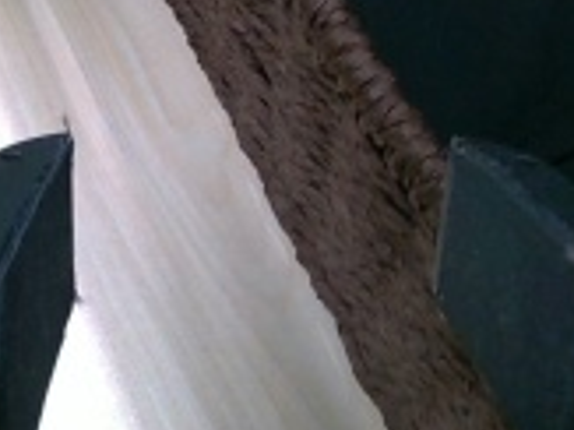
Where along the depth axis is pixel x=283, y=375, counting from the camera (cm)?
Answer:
23.3 centimeters
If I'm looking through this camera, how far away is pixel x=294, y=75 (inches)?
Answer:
6.5 inches
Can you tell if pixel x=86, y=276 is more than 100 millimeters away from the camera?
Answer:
Yep
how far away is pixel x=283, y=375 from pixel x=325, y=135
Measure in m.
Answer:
0.094 meters
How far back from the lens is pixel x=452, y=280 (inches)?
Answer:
4.0 inches
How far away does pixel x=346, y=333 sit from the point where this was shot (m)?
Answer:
0.225 meters
